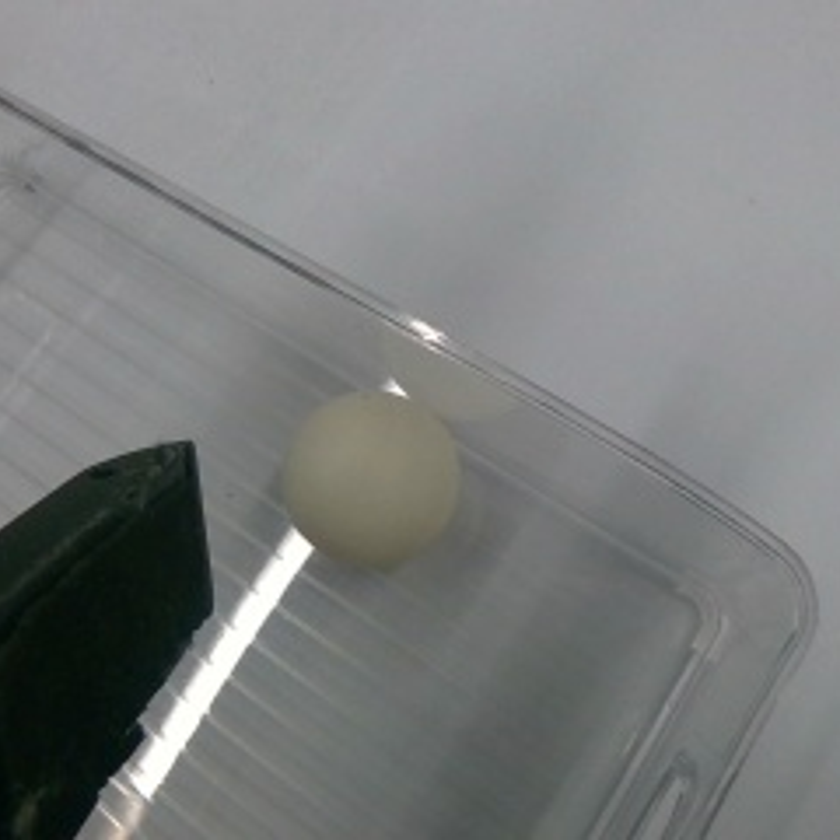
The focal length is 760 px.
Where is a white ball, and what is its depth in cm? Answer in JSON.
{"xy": [372, 453], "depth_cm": 19.2}
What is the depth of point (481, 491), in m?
0.202
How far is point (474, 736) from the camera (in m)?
0.186
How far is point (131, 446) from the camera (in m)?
0.215
